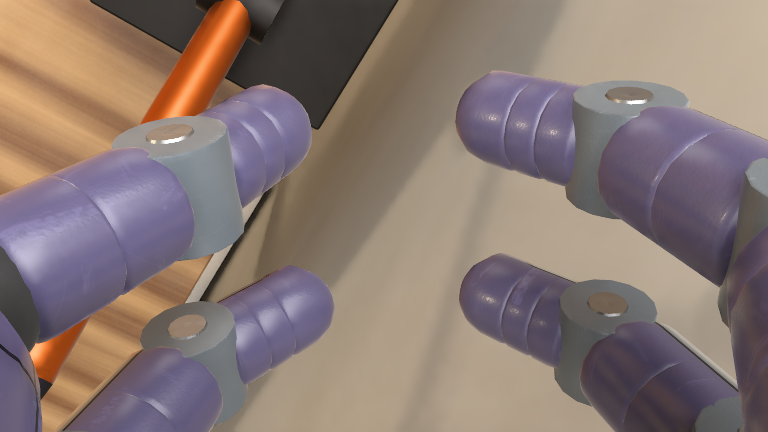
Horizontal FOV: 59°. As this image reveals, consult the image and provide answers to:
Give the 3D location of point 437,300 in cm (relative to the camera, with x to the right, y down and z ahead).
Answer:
(2.8, 4.5, 36.2)

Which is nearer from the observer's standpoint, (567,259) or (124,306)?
(567,259)

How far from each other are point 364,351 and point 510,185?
145 mm

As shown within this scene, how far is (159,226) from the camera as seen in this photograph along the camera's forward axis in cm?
10.4

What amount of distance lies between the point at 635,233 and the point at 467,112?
12.9cm

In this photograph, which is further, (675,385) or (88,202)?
(675,385)

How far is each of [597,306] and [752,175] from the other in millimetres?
56

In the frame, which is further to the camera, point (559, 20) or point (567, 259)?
point (559, 20)

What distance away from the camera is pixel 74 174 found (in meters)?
0.101

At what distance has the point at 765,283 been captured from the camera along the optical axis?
0.241 feet

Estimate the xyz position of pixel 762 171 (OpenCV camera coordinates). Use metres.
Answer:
(0.049, -0.006, 0.088)

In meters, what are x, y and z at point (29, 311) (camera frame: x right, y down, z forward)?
(-0.046, 0.012, 0.089)

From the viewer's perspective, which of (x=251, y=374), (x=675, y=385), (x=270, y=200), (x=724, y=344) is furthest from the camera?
(x=270, y=200)

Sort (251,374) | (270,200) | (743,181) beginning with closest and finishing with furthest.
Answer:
(743,181) < (251,374) < (270,200)

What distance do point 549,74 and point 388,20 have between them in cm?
67.7

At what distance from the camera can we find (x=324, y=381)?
46.5 centimetres

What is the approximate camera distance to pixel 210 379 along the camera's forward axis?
0.440 feet

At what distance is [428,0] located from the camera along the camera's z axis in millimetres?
804

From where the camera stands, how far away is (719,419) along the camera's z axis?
110mm

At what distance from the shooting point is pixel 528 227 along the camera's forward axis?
0.311m

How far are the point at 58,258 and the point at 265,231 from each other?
101.2cm

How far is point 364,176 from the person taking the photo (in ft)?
2.154

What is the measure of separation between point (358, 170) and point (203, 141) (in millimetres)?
582
